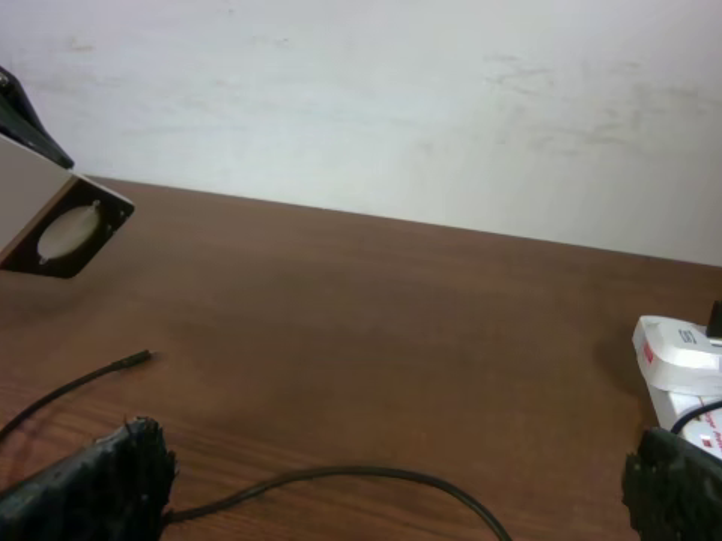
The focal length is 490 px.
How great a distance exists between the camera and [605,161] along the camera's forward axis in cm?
53.6

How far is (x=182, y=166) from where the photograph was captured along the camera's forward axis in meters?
0.692

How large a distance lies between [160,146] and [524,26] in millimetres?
491

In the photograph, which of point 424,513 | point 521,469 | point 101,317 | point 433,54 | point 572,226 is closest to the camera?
point 424,513

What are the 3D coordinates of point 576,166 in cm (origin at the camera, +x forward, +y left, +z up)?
(54.8, -25.2, 12.2)

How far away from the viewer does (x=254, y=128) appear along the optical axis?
25.12 inches

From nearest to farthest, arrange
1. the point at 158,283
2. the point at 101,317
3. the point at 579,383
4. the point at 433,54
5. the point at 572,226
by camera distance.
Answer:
1. the point at 579,383
2. the point at 101,317
3. the point at 158,283
4. the point at 433,54
5. the point at 572,226

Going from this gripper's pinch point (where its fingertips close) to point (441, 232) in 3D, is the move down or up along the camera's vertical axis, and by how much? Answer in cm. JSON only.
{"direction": "up", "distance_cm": 8.3}

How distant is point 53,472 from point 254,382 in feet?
0.972

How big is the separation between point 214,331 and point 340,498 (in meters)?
0.193

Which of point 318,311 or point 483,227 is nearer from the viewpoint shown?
point 318,311

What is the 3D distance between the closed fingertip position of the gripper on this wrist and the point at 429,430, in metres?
0.244

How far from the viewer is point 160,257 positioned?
1.730 feet

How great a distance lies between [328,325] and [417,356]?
0.084 metres

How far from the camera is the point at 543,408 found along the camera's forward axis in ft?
1.130

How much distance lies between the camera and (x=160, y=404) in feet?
1.122

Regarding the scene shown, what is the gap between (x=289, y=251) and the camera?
54.8 centimetres

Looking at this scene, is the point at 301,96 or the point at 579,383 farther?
the point at 301,96

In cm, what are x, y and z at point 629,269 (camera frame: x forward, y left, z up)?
(53.8, -31.1, 0.1)

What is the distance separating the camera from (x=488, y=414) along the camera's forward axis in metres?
0.338

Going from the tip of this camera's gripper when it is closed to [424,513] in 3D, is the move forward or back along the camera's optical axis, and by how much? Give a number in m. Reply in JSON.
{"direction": "forward", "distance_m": 0.177}

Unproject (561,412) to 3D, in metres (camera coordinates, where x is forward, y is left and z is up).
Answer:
(0.340, -0.145, -0.103)

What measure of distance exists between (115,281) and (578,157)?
506 mm

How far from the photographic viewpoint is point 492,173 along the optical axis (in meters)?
0.579

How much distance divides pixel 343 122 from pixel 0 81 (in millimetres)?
369

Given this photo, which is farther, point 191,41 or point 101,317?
point 191,41

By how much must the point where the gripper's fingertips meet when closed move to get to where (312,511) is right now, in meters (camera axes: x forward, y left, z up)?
(0.178, 0.035, -0.099)
